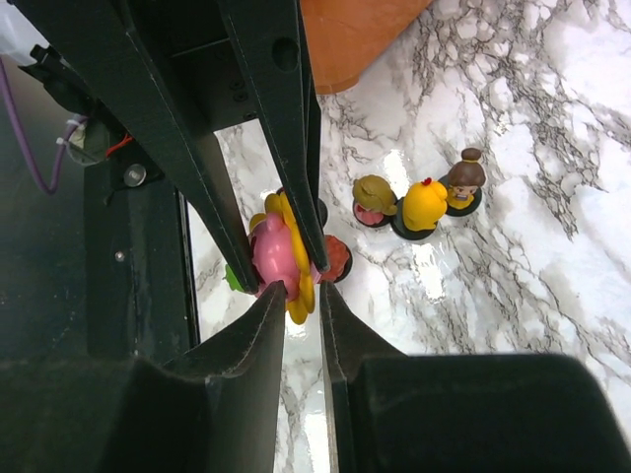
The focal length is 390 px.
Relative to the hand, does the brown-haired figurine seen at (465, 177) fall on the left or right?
right
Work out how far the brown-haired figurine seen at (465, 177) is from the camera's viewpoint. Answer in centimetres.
roughly 33.5 cm
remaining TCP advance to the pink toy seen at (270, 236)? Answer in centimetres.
roughly 1.7 cm
